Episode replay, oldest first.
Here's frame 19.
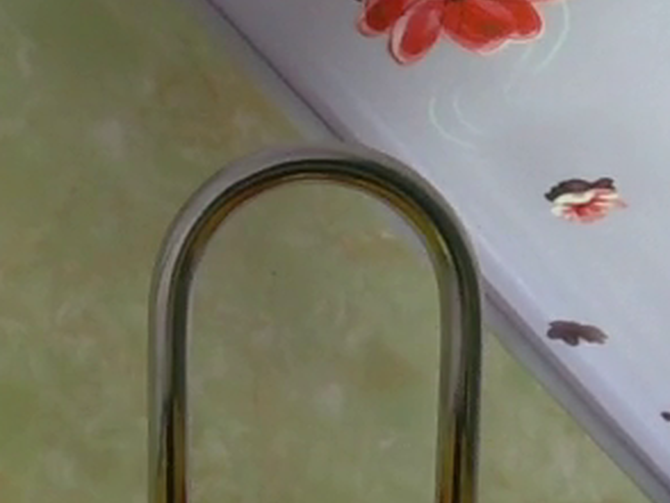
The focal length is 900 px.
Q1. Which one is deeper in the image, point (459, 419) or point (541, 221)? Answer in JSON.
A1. {"answer": "point (541, 221)"}

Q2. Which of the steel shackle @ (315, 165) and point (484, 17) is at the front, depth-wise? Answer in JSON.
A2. {"answer": "steel shackle @ (315, 165)"}

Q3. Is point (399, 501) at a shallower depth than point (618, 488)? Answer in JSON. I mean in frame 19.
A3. {"answer": true}

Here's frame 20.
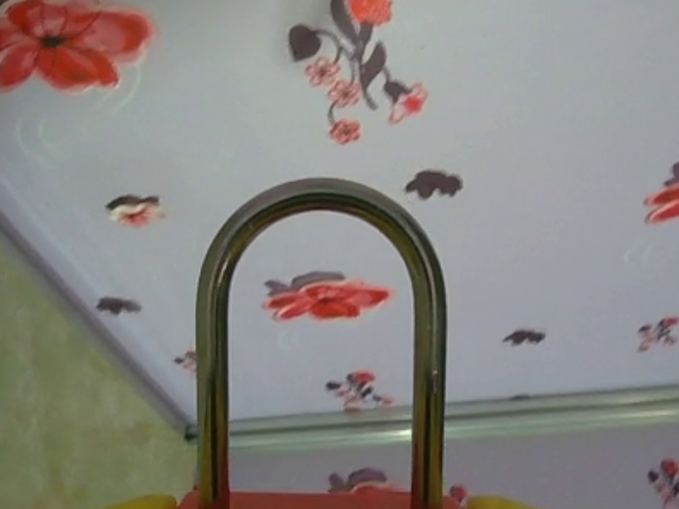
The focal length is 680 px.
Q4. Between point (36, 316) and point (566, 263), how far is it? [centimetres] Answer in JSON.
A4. {"answer_cm": 45.3}

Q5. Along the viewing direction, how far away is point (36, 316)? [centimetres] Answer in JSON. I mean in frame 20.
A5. {"answer_cm": 53.2}

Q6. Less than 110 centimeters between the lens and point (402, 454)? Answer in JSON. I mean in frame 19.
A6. {"answer": true}

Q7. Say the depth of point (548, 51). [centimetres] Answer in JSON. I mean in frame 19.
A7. {"answer_cm": 44.9}

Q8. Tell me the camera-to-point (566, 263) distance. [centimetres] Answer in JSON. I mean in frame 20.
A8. {"answer_cm": 60.4}

